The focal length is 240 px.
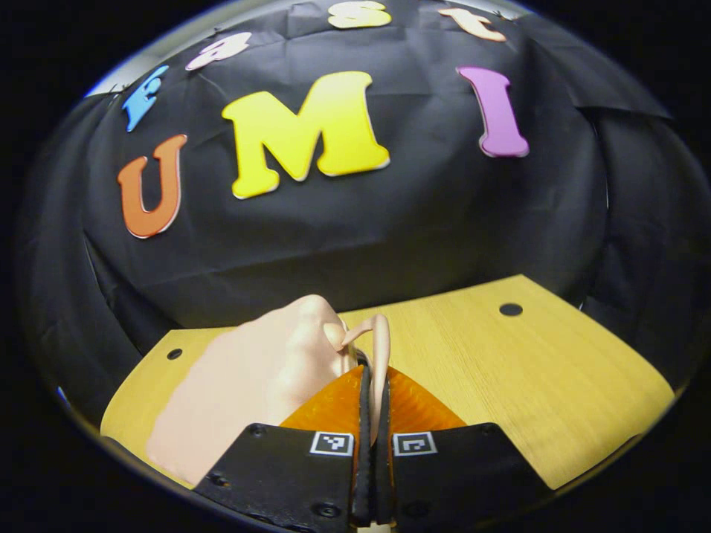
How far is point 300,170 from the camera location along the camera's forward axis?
0.431m

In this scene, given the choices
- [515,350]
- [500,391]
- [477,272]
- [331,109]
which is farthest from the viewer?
[477,272]

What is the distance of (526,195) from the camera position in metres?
0.427

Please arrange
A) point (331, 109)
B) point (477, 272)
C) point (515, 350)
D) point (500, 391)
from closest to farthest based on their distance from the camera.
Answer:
1. point (500, 391)
2. point (515, 350)
3. point (331, 109)
4. point (477, 272)

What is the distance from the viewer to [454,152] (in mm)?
410

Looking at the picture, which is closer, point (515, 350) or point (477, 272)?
point (515, 350)

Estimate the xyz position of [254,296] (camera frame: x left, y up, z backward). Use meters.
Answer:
(0.243, -0.081, -0.527)

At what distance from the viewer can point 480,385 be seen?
0.273m

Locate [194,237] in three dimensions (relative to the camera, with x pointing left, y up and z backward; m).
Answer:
(0.397, 0.080, -0.478)

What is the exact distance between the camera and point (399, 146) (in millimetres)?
413

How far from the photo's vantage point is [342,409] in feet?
0.296

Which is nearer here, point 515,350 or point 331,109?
point 515,350

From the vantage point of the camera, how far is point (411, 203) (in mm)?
453

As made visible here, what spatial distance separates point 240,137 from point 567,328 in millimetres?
817

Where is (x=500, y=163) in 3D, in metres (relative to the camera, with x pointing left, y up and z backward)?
(-0.316, 0.266, -0.410)

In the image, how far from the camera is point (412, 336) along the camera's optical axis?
0.423 metres

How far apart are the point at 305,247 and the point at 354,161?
0.222m

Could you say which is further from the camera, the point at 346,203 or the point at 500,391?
the point at 346,203

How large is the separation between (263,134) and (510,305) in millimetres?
681

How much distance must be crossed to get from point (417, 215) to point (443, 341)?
288 mm

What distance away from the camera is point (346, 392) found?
10.7 cm

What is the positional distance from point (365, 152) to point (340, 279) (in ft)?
1.013

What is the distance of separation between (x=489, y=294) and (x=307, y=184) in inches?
19.39
